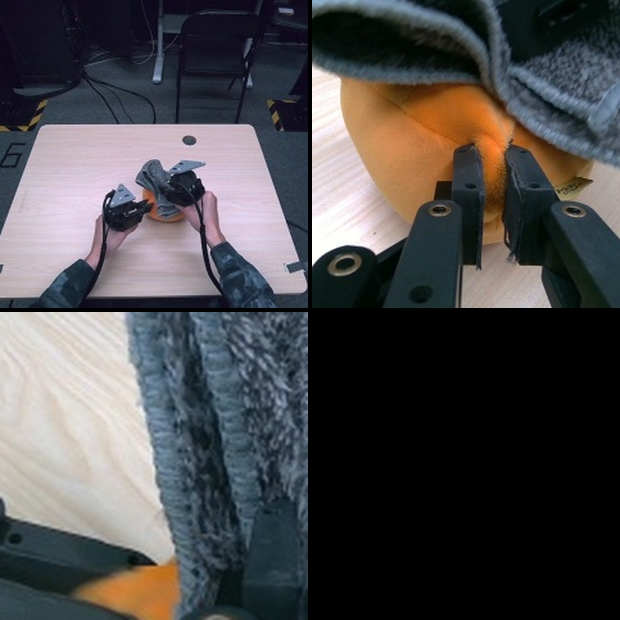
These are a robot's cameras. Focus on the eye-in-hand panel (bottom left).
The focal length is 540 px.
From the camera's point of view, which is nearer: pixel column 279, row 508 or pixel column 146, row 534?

Pixel column 279, row 508

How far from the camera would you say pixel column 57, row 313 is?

Around 35.4 centimetres

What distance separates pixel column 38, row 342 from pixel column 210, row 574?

Around 27.1 centimetres

